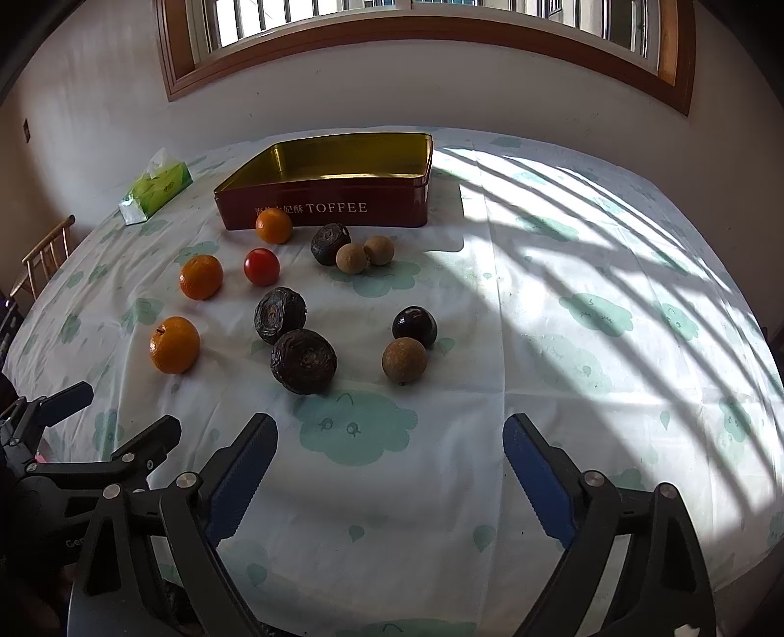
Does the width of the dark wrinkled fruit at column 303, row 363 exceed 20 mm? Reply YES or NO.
YES.
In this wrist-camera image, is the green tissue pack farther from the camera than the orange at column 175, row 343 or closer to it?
Farther.
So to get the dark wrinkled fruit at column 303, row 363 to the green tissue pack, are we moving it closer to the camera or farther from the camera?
Farther.
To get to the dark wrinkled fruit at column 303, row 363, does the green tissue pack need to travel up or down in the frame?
Down.
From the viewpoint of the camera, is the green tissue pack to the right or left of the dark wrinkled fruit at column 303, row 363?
Left.
